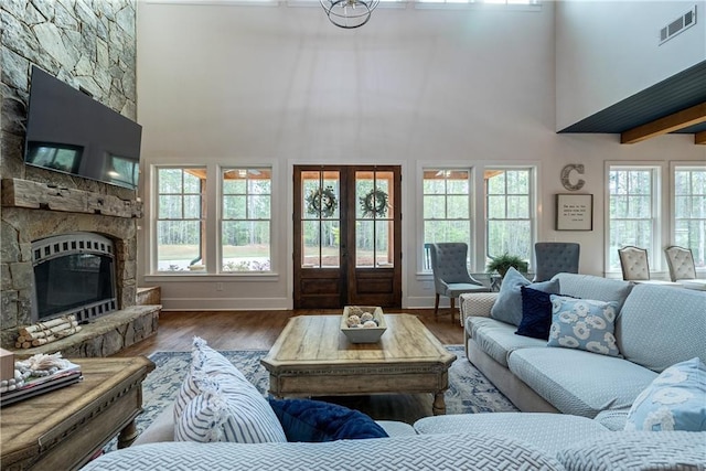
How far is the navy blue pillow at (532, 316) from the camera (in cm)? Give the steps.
Edge pixels: (537, 289), (532, 338)
True size ~ 35.9 cm
Size in pixels = sqrt((537 - 532)**2 + (338 - 289)**2) = 49 px
Focal length ~ 360 px
Distance from the camera = focal length * true size / size in pixels = 360 * 35.9 / 49 = 263.8 cm
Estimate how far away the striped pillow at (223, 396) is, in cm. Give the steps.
Edge pixels: (174, 436), (285, 436)
True size ~ 25.0 cm
Size in pixels = 285 - 174 = 111 px
Distance from the camera = focal length * true size / size in pixels = 360 * 25.0 / 111 = 81.1 cm
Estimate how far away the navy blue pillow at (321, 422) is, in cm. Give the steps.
Edge pixels: (268, 398), (388, 435)
True size ~ 32.3 cm
Size in pixels = sqrt((388 - 268)**2 + (435 - 398)**2) = 126 px
Distance from the camera = focal length * true size / size in pixels = 360 * 32.3 / 126 = 92.3 cm
